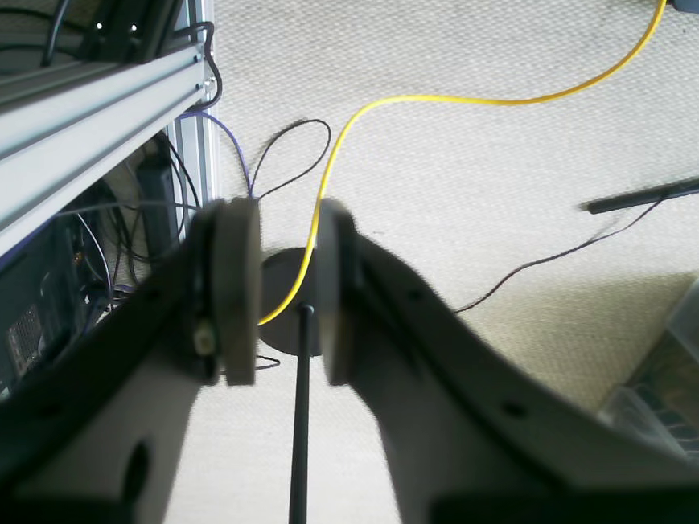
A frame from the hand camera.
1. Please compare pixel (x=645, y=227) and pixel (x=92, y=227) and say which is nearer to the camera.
Pixel (x=92, y=227)
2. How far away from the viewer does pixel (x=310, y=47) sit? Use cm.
58.1 centimetres
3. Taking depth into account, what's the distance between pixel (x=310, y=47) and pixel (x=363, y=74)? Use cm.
8.1 centimetres
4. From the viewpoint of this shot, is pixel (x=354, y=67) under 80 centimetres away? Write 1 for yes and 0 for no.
1
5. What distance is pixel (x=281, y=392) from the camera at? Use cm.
91.6 centimetres
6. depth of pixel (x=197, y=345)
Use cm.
9.1 centimetres
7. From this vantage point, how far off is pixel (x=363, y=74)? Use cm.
60.6 centimetres
